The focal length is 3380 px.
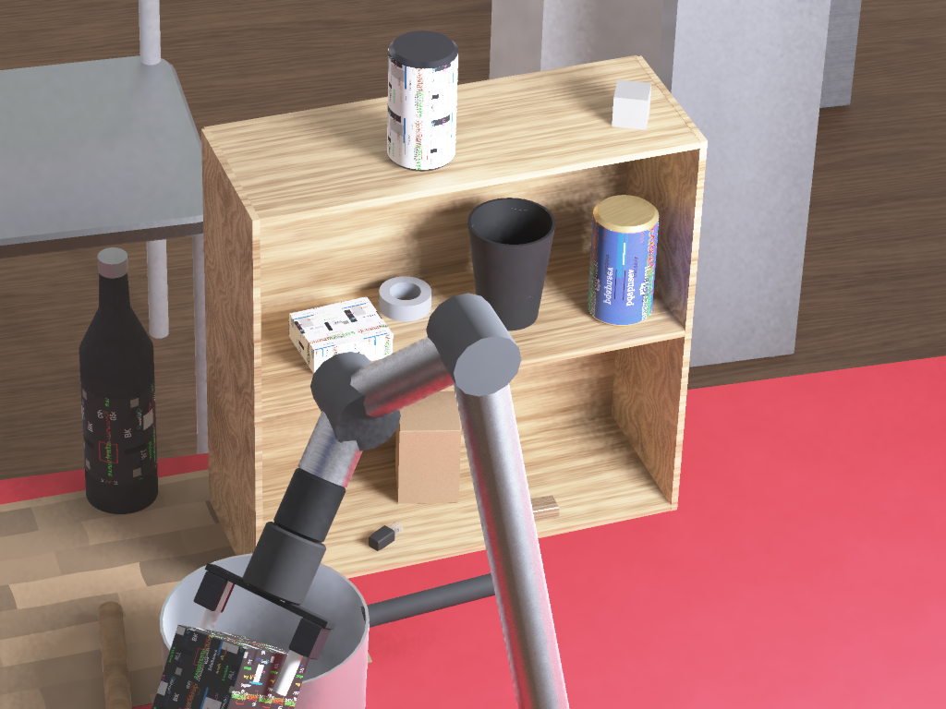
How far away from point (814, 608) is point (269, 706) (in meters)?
0.78

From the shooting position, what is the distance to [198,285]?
14.413ft

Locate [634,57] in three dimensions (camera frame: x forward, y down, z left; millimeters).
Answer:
(3425, -301, -163)

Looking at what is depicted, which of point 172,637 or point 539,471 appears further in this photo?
point 539,471

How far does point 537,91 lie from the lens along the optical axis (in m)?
3.37

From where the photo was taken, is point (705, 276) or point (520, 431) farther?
point (705, 276)

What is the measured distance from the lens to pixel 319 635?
283.7 cm

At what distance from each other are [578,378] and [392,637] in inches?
16.18

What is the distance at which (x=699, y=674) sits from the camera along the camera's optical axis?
3358mm

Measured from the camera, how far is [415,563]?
3482 mm

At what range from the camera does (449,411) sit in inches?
138.79

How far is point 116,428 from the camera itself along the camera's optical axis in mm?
3470

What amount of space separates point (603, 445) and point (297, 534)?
0.85 meters

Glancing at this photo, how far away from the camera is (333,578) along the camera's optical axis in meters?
3.29

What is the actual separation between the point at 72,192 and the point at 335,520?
0.99 meters

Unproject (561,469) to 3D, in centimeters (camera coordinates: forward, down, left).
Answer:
(360.7, 12.3, -9.4)

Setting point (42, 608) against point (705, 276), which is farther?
point (705, 276)
